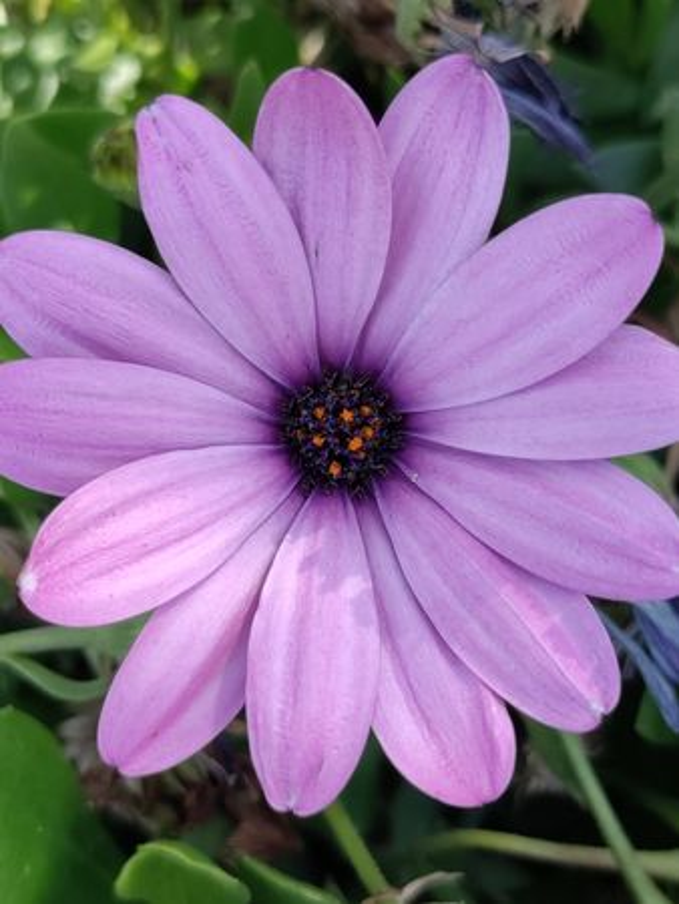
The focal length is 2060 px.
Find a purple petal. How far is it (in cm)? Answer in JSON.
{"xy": [312, 659], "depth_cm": 17.8}
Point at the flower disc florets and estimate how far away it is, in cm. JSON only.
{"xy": [342, 432], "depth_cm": 19.2}
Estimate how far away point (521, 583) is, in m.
0.179
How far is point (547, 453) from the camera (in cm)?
17.6
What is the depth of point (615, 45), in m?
0.237
